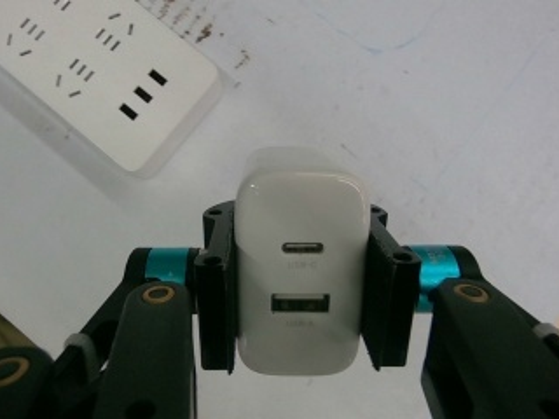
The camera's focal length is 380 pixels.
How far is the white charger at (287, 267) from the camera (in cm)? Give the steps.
Actual size ≈ 2.9 cm
Endpoints: (240, 267), (364, 267)
Size in pixels = 364 - 240 = 124 px
Distance = focal length · actual size / size in pixels = 380 · 2.9 / 124 = 8.9 cm
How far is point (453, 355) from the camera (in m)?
0.06
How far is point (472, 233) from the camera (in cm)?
25.5
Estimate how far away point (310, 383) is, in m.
0.25
